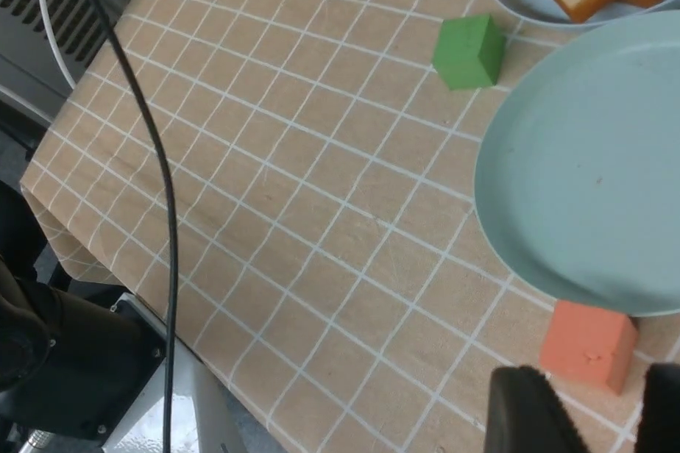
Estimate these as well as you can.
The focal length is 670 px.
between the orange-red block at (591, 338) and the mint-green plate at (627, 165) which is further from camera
The mint-green plate.

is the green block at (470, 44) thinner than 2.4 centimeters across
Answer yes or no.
No.

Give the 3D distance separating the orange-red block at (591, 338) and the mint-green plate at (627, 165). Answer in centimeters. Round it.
Roughly 12 centimeters.

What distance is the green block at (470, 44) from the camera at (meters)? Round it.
Roughly 0.44 meters.

